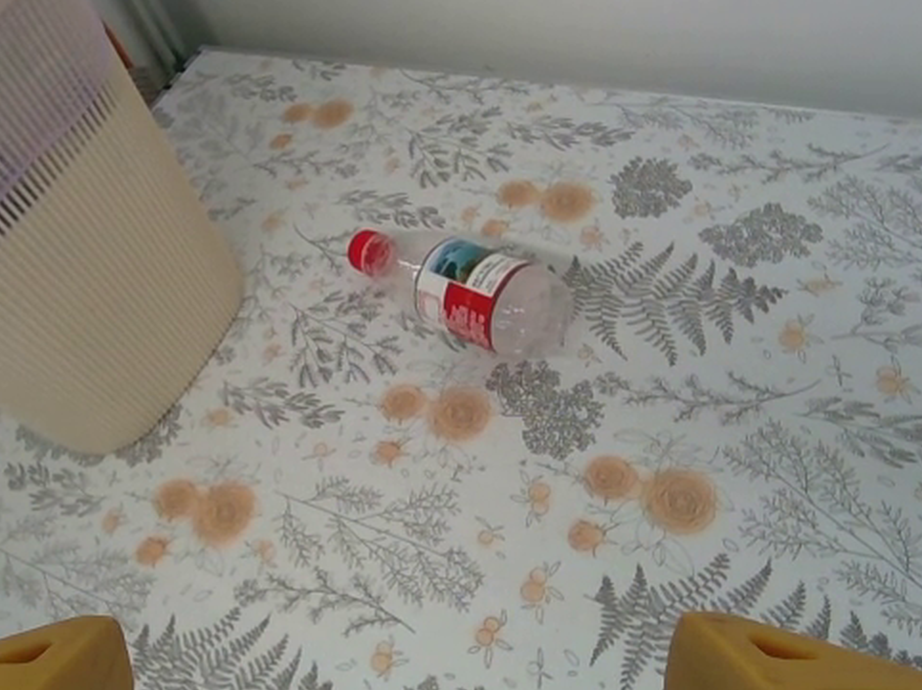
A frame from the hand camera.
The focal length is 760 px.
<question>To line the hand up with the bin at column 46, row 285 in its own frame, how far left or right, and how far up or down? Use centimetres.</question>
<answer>Left 20.5 cm, down 7.4 cm</answer>
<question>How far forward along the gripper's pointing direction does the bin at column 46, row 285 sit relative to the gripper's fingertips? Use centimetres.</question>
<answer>35.2 cm</answer>
